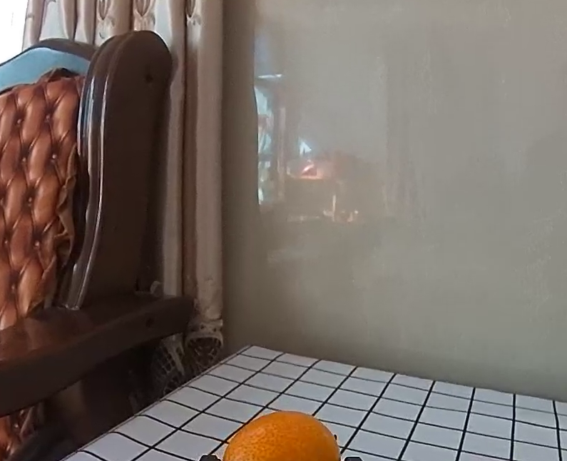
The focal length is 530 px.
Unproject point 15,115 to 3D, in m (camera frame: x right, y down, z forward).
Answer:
(-0.350, -0.167, 0.637)

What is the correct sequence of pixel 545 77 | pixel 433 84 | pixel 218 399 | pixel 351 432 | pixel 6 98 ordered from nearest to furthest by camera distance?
pixel 351 432
pixel 218 399
pixel 545 77
pixel 433 84
pixel 6 98

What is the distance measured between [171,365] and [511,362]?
1.440 feet

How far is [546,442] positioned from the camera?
43.0 cm

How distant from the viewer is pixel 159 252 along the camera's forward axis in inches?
27.16

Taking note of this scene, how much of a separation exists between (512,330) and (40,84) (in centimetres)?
66.7

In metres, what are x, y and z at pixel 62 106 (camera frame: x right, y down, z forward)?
(-0.265, -0.161, 0.603)

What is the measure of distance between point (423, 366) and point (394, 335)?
2.08 inches

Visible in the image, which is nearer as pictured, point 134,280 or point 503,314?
point 503,314

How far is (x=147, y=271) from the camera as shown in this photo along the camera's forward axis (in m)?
0.698

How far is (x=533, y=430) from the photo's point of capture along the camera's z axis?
453 mm

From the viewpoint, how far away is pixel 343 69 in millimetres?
646

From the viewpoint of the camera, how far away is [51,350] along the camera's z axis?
0.441 metres

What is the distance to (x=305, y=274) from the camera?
686 mm

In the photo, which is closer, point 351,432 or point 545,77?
point 351,432

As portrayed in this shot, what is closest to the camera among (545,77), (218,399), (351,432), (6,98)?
(351,432)

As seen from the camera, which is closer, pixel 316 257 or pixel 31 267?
pixel 31 267

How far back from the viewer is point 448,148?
0.603 m

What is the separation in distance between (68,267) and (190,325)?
0.637ft

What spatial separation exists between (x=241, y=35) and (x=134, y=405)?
1.644ft

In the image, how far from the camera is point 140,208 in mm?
646

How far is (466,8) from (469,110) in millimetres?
129

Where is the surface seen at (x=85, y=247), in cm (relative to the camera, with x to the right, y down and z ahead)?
(-22.3, 1.3, 57.6)
